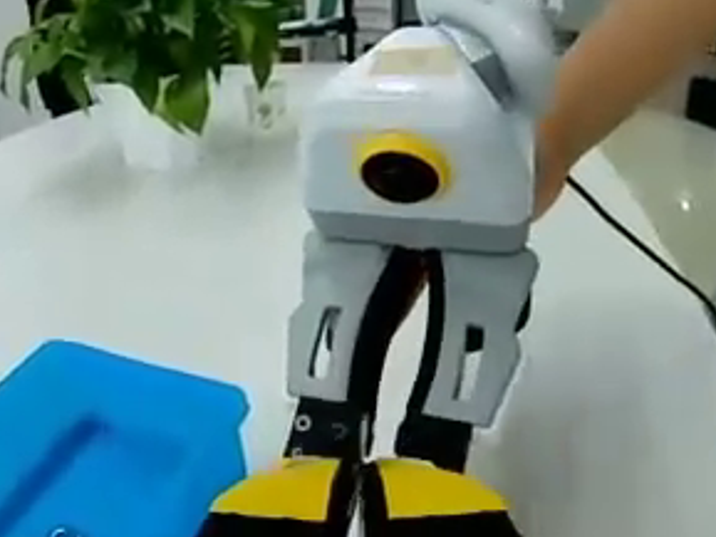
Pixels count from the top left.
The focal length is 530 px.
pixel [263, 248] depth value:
0.452 m
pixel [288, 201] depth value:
0.549 m
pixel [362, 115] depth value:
0.136 m
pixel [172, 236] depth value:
0.475 m
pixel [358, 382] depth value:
0.170 m
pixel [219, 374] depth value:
0.301 m
